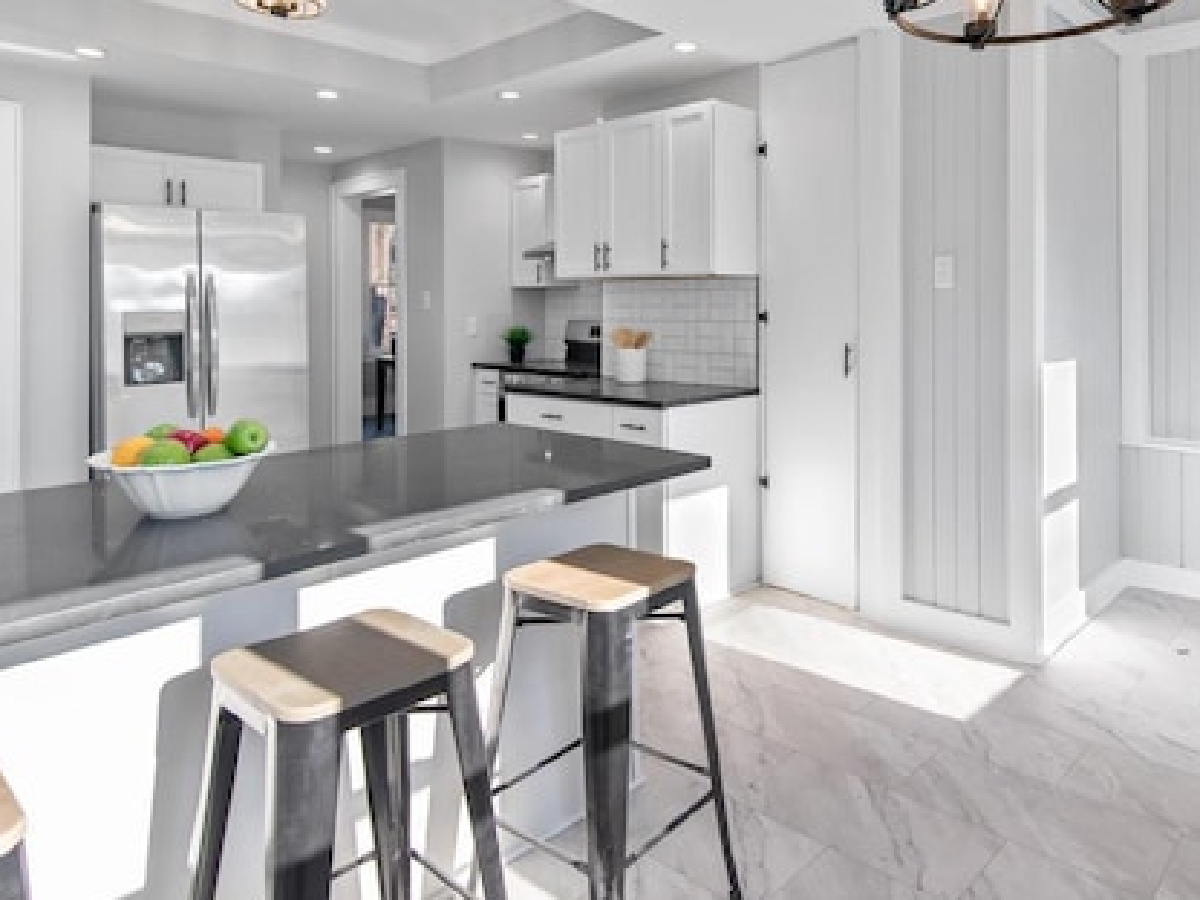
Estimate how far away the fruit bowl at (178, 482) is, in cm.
154.9
